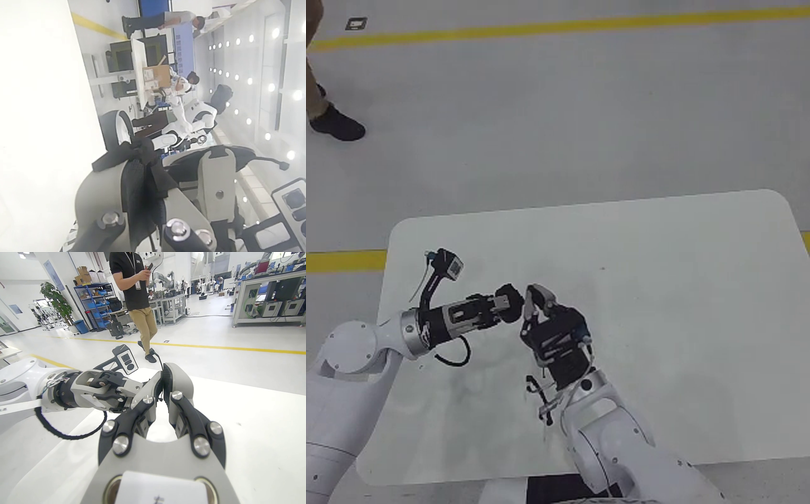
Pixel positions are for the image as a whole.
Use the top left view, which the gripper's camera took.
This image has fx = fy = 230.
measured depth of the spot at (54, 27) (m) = 0.602
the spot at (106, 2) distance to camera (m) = 3.873
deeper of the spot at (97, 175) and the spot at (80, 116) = spot at (80, 116)
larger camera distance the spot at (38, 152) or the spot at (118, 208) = spot at (38, 152)
